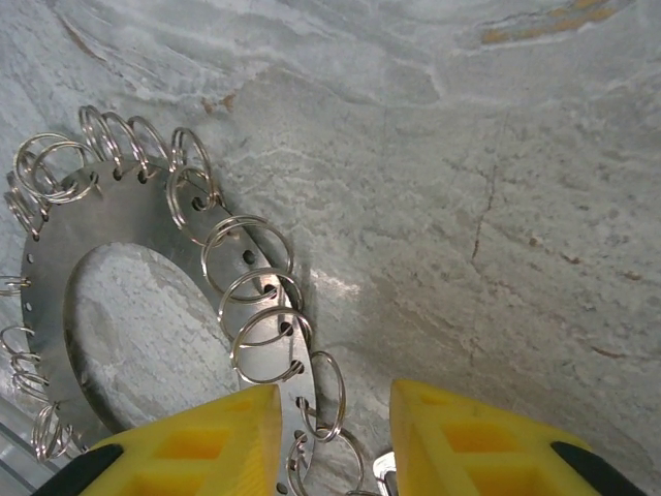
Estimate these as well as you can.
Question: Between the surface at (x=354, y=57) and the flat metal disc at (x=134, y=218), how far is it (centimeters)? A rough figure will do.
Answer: 9

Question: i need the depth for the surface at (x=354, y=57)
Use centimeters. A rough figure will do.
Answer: 9

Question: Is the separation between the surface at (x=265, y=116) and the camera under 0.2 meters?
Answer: Yep.

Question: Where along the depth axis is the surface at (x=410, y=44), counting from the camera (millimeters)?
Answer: 86

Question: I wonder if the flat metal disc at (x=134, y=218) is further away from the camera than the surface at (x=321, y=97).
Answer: Yep.

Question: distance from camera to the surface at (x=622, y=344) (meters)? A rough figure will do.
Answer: 0.08

